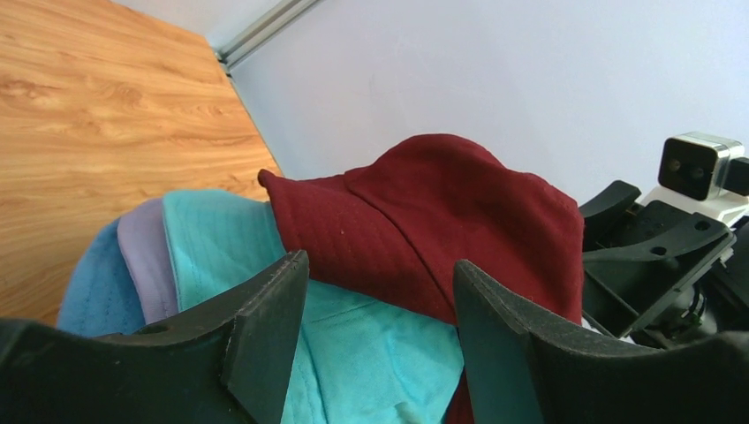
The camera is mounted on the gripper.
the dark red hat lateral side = Right
